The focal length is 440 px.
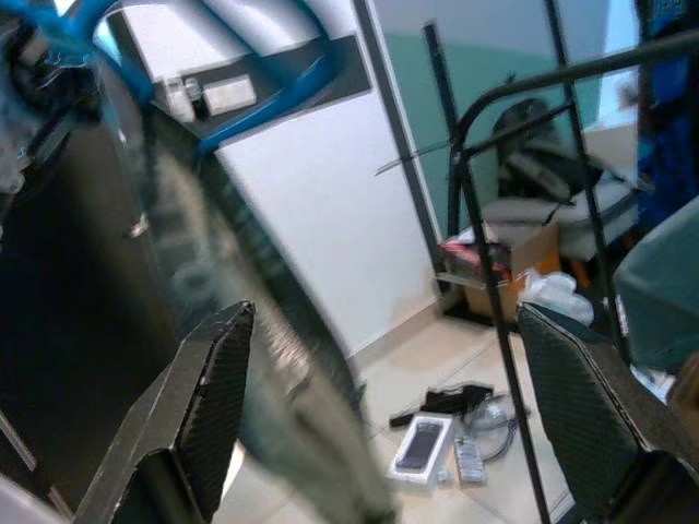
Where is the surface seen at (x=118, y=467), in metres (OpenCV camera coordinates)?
(-0.034, 0.031, 0.066)

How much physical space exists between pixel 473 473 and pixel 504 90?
2.963 feet

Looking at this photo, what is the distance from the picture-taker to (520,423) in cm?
74.2

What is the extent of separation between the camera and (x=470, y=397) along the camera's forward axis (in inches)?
50.18

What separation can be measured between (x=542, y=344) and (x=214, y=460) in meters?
0.07

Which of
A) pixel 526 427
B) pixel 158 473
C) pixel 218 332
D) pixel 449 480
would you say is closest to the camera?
pixel 158 473

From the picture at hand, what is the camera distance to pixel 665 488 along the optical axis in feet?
0.22

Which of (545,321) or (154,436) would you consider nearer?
(154,436)

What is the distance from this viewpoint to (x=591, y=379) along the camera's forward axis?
0.08 metres

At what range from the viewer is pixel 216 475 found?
78 mm

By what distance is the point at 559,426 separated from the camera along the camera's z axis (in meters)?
0.09

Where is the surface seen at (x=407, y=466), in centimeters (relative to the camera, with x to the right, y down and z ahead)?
(15.1, 53.8, 112.8)

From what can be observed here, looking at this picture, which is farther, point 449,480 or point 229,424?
point 449,480

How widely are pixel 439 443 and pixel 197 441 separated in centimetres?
120.6

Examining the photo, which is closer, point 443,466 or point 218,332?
point 218,332

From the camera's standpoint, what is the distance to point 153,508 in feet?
0.21

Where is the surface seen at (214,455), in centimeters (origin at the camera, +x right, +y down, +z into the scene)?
(-2.3, 3.5, 7.7)

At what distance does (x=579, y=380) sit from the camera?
0.08m

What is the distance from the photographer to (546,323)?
0.328 feet

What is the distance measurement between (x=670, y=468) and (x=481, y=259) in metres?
0.68

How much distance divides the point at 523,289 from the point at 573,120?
2.485 ft

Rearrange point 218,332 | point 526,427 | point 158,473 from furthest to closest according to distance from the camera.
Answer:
point 526,427 > point 218,332 > point 158,473
